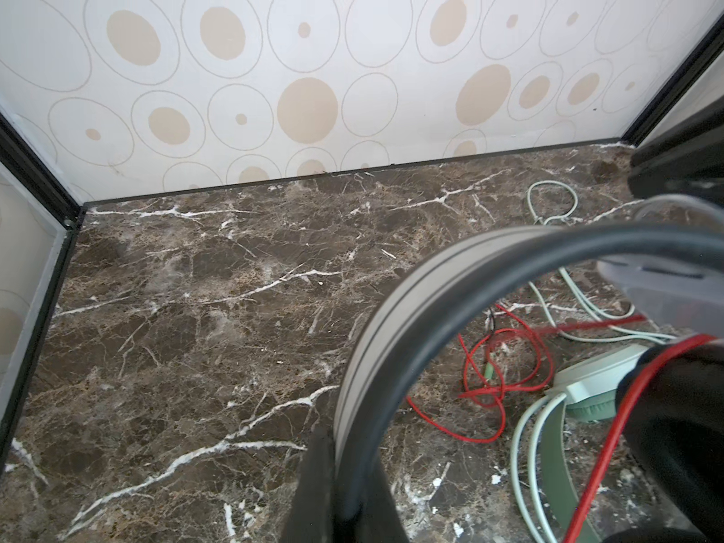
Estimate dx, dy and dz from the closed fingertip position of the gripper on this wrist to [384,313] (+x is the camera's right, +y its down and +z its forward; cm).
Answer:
(1.3, -4.0, -1.2)

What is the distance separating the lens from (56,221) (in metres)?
0.485

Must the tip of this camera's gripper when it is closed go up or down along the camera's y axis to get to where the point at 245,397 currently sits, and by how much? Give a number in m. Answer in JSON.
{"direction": "down", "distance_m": 0.087}

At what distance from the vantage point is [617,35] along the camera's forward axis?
0.574m

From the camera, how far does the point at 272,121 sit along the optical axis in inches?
20.07

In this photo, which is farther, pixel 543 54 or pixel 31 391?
pixel 543 54

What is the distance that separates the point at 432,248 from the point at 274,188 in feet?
0.967

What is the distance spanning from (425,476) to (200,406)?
0.260m

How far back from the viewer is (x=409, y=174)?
598 millimetres

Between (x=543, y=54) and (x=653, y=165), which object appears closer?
(x=653, y=165)

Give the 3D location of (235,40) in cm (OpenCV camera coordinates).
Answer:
(-17.7, -30.1, 41.1)

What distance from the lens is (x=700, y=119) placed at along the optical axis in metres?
0.151

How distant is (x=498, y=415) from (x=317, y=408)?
0.213 m

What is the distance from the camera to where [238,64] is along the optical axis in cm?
43.3

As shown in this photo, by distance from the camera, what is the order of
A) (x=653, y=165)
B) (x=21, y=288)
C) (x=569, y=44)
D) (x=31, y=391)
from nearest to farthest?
(x=653, y=165) < (x=31, y=391) < (x=21, y=288) < (x=569, y=44)

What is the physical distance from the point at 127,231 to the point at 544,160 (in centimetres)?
79.2

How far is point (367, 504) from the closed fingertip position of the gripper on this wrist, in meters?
0.033

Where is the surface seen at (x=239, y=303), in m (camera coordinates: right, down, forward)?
(-0.172, 0.042, 0.412)

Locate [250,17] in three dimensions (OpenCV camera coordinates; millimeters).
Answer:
(-150, -318, 397)

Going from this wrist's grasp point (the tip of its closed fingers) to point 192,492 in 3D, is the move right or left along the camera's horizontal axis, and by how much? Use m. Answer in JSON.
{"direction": "left", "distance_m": 0.164}

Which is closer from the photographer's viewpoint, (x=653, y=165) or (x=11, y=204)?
(x=653, y=165)

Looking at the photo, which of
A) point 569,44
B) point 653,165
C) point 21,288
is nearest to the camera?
point 653,165

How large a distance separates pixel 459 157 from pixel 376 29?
0.285 meters

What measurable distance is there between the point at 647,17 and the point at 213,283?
837 mm

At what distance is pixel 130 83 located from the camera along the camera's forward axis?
40.7 centimetres

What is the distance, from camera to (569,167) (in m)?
0.653

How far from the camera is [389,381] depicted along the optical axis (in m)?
0.063
